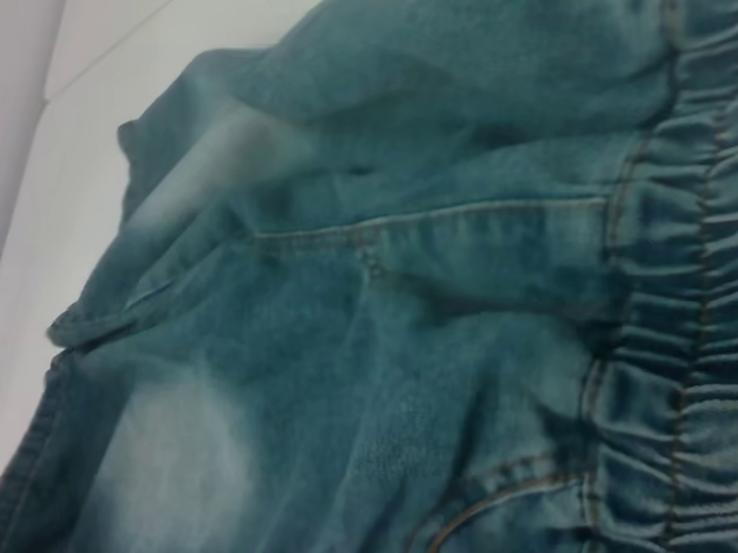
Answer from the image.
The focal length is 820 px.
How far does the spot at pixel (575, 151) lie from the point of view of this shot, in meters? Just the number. 0.242
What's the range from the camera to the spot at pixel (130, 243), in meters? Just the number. 0.497
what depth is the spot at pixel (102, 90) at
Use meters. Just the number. 0.721
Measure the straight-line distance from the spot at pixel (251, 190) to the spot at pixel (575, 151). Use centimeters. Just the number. 19.4
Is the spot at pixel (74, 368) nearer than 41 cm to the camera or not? no
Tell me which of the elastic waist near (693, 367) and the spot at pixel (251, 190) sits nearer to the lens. elastic waist near (693, 367)
